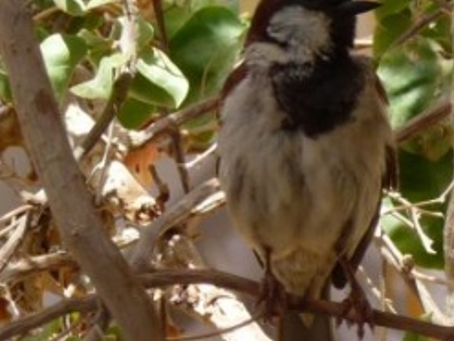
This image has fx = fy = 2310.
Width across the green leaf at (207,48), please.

About 2.3 cm

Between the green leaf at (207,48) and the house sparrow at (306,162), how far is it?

About 5.3 cm

